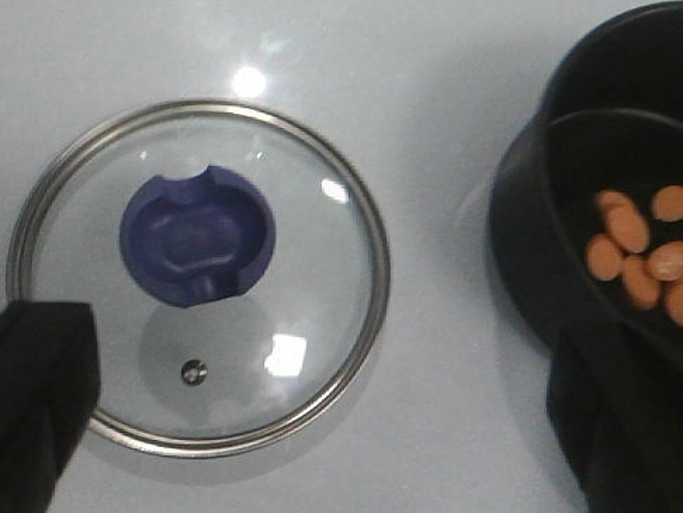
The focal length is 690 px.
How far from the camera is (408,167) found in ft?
1.164

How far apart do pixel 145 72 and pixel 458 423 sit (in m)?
0.234

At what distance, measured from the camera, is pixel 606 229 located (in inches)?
13.91

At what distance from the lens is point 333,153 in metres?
0.350

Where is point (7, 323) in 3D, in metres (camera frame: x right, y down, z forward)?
(-0.046, 0.009, 0.096)

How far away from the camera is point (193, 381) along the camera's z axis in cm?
31.5

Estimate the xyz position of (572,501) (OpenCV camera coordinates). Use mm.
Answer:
(102, 107, 319)

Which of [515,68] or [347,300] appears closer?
[347,300]

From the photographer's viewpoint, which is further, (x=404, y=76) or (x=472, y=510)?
(x=404, y=76)

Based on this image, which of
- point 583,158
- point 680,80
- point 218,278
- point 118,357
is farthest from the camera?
point 583,158

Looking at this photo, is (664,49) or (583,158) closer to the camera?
(664,49)

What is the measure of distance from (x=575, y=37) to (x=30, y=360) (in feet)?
1.217

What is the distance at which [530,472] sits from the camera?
1.051 ft

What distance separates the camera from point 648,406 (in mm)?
87

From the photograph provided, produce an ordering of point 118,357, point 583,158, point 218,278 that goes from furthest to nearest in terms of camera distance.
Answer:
point 583,158 → point 118,357 → point 218,278

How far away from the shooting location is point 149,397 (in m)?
0.311

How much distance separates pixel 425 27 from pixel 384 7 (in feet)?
0.085

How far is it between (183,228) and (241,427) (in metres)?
0.096

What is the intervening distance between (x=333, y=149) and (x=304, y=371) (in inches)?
4.36

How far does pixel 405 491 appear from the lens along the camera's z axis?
31.4 cm

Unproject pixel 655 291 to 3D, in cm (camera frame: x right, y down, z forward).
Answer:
(15.3, 1.7, 34.4)

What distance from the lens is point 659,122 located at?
0.368 m

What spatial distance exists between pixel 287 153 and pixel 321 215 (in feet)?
0.122
